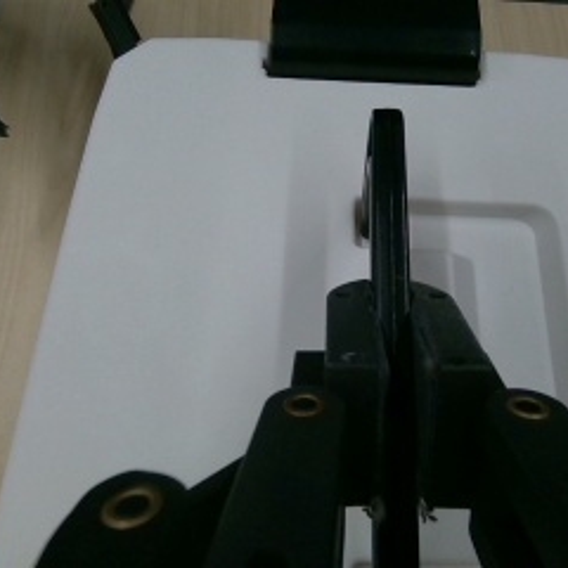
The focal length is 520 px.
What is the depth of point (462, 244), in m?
0.141
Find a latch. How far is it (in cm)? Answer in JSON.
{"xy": [372, 41], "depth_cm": 14.7}
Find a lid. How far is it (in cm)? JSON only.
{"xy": [188, 294], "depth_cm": 12.0}
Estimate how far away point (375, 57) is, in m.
0.149
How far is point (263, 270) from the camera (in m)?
0.125
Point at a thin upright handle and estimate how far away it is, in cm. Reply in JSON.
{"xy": [389, 214], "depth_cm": 9.7}
